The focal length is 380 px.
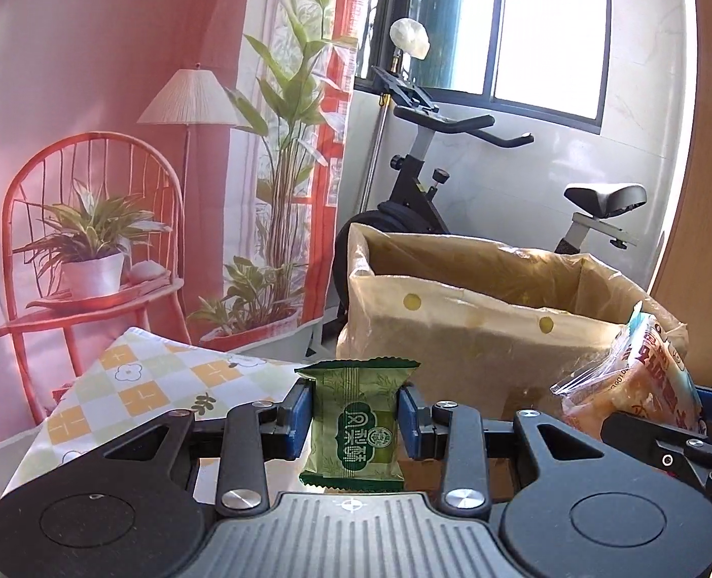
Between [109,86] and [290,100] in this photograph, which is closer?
[109,86]

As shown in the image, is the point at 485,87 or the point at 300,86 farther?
the point at 485,87

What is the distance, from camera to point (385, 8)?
144.1 cm

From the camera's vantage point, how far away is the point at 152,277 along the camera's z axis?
29.32 inches

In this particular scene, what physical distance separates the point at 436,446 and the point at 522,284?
356 mm

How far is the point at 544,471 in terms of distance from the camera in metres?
0.063

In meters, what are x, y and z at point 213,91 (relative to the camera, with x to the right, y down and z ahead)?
(-0.300, -0.419, 0.683)

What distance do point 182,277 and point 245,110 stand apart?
408mm

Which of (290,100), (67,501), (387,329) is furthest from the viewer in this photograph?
(290,100)

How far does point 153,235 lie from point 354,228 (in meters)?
0.540

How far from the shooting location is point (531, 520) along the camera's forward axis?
0.050 m

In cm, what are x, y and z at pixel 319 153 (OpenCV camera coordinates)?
(-10.0, -37.2, 98.7)

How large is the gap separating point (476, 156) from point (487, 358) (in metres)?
1.270

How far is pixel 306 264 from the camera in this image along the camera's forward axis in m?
1.104

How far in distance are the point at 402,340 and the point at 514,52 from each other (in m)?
1.547

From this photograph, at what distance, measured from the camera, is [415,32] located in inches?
53.29

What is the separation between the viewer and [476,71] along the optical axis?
136.5 cm

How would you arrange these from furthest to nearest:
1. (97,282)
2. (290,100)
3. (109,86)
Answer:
(290,100) > (97,282) > (109,86)

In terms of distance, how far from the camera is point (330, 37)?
0.842m

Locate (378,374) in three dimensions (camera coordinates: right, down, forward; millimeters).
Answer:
(8, 31, 134)

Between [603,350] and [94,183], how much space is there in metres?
0.788

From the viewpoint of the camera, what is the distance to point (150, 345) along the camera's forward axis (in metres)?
0.506

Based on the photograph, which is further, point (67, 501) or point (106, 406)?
point (106, 406)
